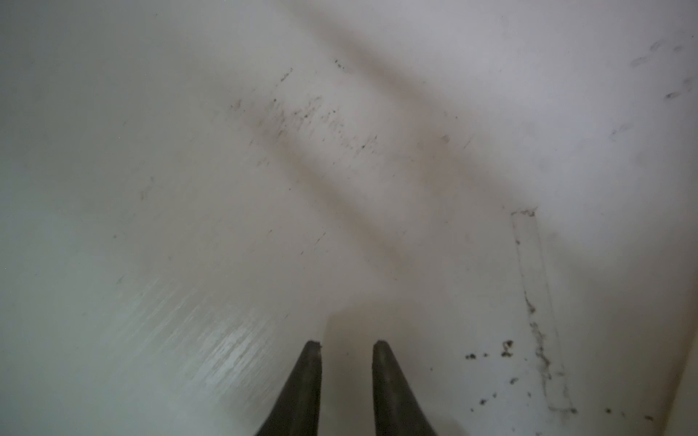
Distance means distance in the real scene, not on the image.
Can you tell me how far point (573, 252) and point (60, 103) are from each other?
0.861ft

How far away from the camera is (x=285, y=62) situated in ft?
0.42

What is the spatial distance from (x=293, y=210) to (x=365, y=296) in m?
0.05

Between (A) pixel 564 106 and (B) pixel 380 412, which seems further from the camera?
(A) pixel 564 106

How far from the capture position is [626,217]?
0.12 meters

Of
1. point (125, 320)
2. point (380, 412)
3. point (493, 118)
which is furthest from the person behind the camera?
point (493, 118)

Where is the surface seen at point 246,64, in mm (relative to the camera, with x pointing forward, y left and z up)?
(128, 54, 76)

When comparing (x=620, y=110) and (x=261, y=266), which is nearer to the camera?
(x=261, y=266)

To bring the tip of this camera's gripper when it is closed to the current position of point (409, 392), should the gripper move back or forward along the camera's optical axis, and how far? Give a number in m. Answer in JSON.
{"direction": "back", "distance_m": 0.026}

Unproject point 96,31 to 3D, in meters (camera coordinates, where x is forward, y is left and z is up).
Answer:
(0.128, 0.133, 0.092)

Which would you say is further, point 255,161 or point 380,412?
point 255,161

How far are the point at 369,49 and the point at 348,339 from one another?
139 mm

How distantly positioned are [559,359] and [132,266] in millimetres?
196

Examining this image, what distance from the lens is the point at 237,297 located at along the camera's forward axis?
0.357 ft

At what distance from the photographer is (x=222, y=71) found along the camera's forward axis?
5.00 inches

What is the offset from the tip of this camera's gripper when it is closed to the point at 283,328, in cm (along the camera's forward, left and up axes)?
(1.2, 2.9, 0.4)

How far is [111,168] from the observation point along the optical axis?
11.6 cm

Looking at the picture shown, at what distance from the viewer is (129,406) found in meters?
0.10

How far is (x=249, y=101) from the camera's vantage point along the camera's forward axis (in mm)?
125

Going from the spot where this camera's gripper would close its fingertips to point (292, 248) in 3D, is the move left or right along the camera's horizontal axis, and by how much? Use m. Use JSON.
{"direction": "left", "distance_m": 0.026}

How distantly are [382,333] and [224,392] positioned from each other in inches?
2.79

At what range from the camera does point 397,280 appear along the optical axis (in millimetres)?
113

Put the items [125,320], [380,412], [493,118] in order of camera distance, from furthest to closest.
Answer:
[493,118] → [125,320] → [380,412]

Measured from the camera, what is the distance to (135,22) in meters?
0.13

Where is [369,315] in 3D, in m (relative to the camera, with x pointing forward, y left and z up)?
(0.110, -0.009, -0.041)

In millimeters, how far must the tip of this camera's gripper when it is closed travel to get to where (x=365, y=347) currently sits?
15

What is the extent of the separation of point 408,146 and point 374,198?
1.24 inches
